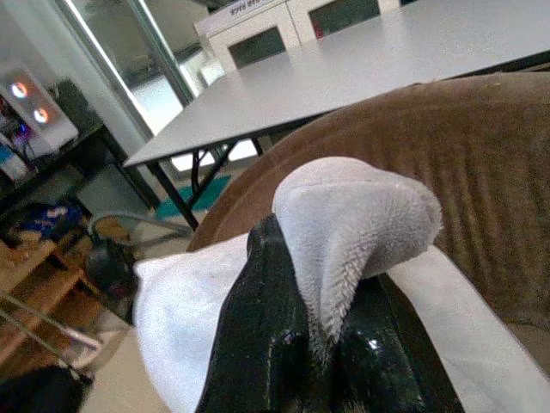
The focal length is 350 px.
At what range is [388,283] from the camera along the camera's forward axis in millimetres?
67

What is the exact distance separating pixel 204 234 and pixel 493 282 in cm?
47.7

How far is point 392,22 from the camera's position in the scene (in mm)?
958

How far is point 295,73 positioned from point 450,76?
1.575 feet

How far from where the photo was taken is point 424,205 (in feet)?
0.209

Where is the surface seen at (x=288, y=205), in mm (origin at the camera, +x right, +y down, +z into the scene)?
(3, 0, 71)

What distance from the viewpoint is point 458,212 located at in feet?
1.720

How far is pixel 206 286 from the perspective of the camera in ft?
0.377

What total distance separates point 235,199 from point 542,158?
1.511 feet

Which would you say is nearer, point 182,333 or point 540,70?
point 182,333

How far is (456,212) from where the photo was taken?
1.726 feet

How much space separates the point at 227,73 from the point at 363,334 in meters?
1.445

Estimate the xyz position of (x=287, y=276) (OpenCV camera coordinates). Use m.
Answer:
(0.002, 0.013, 0.063)

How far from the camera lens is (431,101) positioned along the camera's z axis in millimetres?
537

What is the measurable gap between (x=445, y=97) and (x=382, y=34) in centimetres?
47.9

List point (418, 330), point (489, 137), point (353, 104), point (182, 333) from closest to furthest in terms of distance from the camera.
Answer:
point (418, 330) < point (182, 333) < point (489, 137) < point (353, 104)

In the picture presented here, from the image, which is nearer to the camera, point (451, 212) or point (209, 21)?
point (451, 212)

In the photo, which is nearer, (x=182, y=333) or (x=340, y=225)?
(x=340, y=225)

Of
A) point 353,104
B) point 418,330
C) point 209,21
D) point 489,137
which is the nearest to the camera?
point 418,330

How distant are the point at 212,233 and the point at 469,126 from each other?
0.439 m

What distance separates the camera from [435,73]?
2.029ft

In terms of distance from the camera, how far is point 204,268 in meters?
0.123

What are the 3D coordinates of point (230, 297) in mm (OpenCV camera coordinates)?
(-8, 17, 63)
